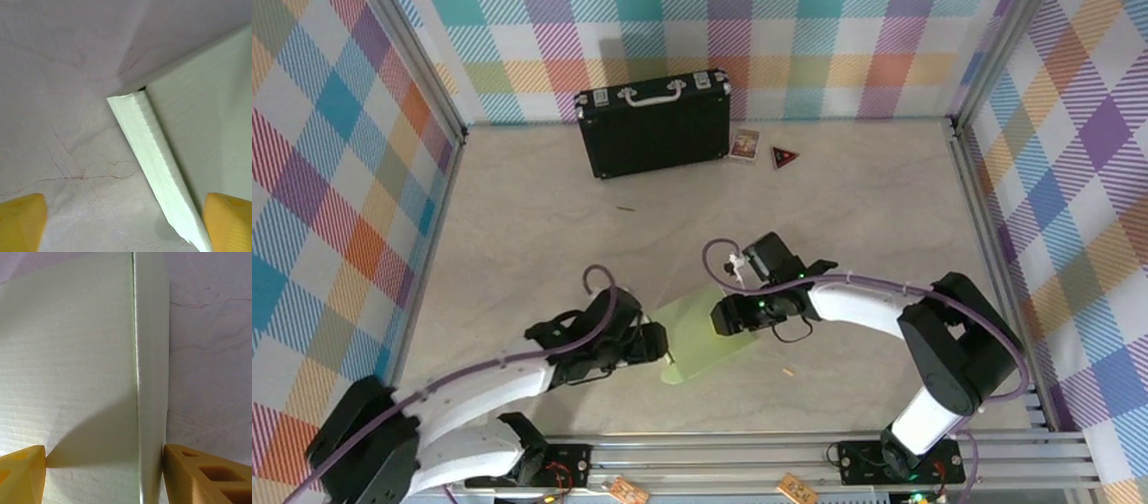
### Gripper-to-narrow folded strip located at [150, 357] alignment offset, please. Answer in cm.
1.6 cm to the right, 4.8 cm up

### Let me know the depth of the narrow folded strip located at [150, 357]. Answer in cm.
Approximately 7.1 cm

